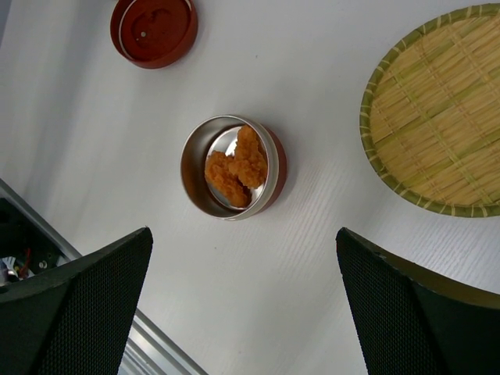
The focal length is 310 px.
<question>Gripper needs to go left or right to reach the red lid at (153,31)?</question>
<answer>Left</answer>
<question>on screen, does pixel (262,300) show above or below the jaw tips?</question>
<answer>Below</answer>
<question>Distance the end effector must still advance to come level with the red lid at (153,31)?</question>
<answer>33.9 cm</answer>
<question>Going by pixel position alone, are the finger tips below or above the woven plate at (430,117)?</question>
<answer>Below</answer>
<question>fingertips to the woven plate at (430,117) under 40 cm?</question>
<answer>Yes</answer>
